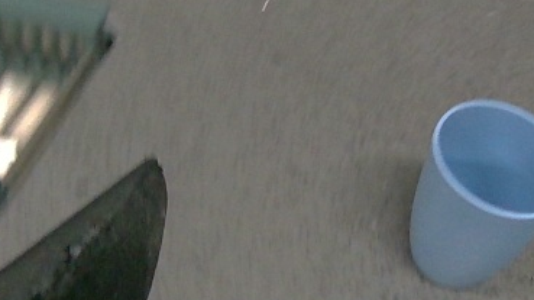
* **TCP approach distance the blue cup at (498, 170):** 20.6 centimeters.
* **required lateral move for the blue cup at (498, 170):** Right.
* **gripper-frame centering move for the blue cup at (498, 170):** Right: 8.6 centimeters; down: 16.7 centimeters.
